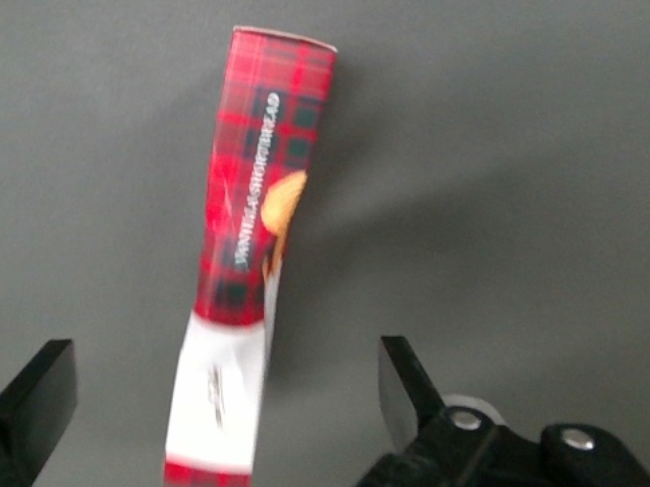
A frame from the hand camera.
Question: Give the up/down error between the gripper's forward axis and the red cookie box at pixel column 266, row 183, measured in the wrist camera view.
Answer: That's 0.040 m up, gripper frame.

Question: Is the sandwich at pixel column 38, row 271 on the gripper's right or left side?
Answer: This image doesn't seem to have a sandwich in it.

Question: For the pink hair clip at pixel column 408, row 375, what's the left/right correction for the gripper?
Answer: This photo doesn't show any pink hair clip.

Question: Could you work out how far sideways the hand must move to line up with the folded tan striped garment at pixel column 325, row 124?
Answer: I don't see any folded tan striped garment in this image.

